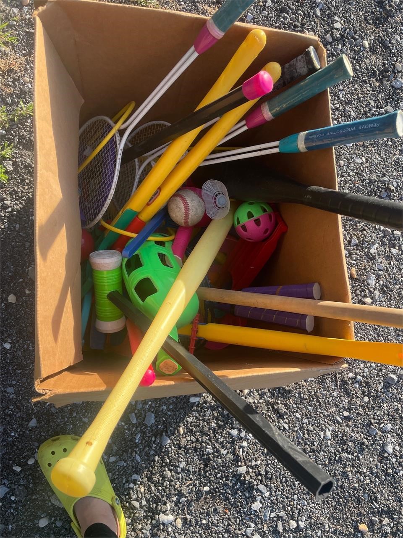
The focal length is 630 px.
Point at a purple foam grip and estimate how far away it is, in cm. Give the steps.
Location: (276, 317)
Endpoints: (234, 309), (313, 324)
Span in the image = sqrt((313 - 234)**2 + (324 - 309)**2) = 80 px
Actual span ~ 17.3 cm
Depth = focal length * actual span / span in the image = 630 * 17.3 / 80 = 136.2 cm
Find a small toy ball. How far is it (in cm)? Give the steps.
Location: (254, 221)
Endpoints: (234, 222), (275, 219)
Span in the image = sqrt((275 - 234)**2 + (222 - 219)**2) = 41 px
Actual span ~ 9.3 cm
Depth = focal length * actual span / span in the image = 630 * 9.3 / 41 = 142.9 cm
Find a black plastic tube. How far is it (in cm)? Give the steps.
Location: (239, 409)
Endpoints: (112, 291), (330, 491)
Span in the image = sqrt((330 - 112)**2 + (491 - 291)**2) = 296 px
Actual span ~ 48.7 cm
Depth = focal length * actual span / span in the image = 630 * 48.7 / 296 = 103.7 cm
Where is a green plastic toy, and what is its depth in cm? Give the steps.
Location: (155, 289)
Endpoints: (145, 241), (176, 373)
Span in the image = sqrt((176 - 145)**2 + (373 - 241)**2) = 136 px
Actual span ~ 28.2 cm
Depth = focal length * actual span / span in the image = 630 * 28.2 / 136 = 130.6 cm
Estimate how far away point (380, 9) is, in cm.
183.3
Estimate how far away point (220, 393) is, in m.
1.09
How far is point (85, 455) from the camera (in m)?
0.97
